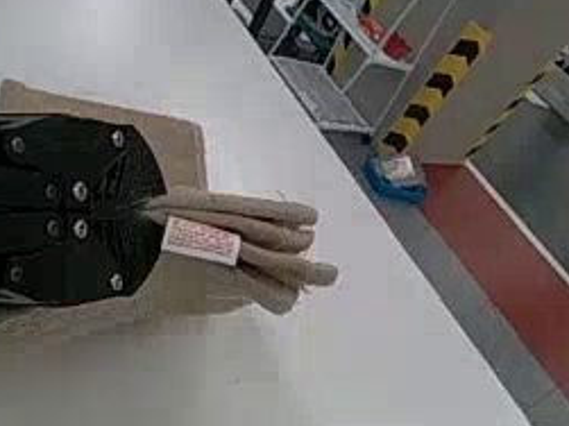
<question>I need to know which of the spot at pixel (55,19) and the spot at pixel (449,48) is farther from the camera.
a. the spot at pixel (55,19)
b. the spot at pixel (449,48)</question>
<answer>b</answer>
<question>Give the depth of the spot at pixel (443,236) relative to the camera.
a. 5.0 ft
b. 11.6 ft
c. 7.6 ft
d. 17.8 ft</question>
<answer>c</answer>
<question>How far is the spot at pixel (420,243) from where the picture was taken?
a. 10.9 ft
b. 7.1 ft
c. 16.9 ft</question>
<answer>b</answer>
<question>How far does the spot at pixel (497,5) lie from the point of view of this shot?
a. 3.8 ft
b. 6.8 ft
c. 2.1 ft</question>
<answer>b</answer>
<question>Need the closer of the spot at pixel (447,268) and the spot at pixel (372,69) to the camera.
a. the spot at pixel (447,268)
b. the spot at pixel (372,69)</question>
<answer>a</answer>
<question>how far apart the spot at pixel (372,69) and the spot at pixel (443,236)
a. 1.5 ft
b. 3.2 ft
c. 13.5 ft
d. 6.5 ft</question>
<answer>b</answer>
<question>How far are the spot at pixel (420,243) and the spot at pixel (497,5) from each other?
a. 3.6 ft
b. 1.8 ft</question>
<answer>a</answer>
